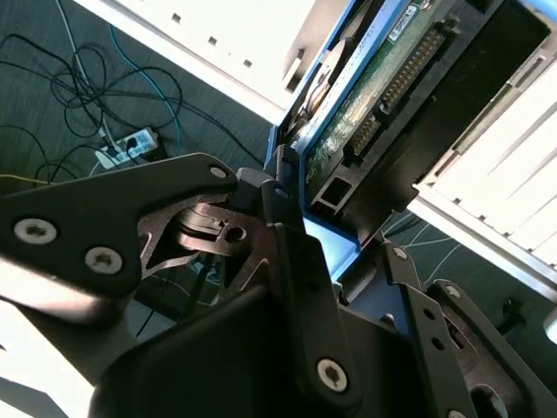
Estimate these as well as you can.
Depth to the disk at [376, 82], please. 12.2 centimetres or so.
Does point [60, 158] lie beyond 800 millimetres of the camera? yes
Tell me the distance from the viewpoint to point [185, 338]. 6.6 centimetres from the camera.
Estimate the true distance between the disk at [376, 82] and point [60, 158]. About 153.8 centimetres.
